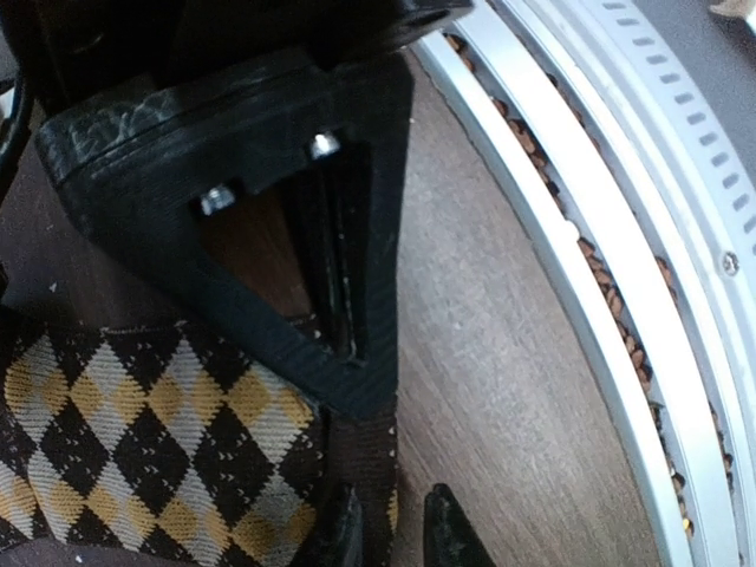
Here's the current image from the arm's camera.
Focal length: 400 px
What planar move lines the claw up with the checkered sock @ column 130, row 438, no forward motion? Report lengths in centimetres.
8.1cm left; 0.5cm up

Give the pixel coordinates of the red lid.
I don't see the red lid anywhere in the frame.

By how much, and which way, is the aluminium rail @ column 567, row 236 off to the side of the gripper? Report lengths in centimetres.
5.8cm right

